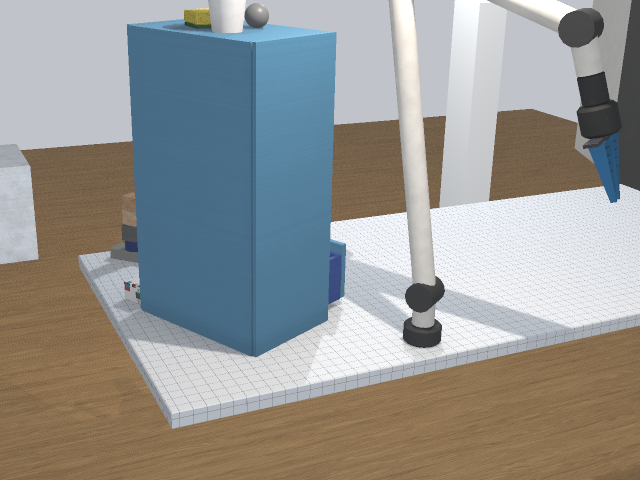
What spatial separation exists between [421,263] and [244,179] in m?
0.354

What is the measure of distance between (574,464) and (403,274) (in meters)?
1.106

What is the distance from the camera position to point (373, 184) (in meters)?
5.399

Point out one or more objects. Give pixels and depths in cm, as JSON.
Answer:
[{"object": "ball", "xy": [256, 15], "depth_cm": 151.0}]

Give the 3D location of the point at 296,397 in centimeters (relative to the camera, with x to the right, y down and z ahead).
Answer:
(-3.9, 26.2, 146.6)

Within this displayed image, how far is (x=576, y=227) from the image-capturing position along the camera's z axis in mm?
2259

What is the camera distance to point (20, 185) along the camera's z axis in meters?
3.951

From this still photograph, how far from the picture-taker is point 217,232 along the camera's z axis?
1526 millimetres

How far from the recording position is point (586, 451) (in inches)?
107.07

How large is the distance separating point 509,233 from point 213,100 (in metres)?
1.017

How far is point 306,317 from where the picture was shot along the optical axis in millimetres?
1642

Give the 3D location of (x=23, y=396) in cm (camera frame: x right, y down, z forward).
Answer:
(-99.1, 52.3, 294.4)

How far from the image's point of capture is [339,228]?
2.206 metres

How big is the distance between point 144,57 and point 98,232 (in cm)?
306.3

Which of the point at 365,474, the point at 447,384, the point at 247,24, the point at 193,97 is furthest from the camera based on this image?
the point at 447,384

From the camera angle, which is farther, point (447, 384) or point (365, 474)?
point (447, 384)

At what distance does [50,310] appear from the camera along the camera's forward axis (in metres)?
3.582

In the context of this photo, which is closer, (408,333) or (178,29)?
(178,29)
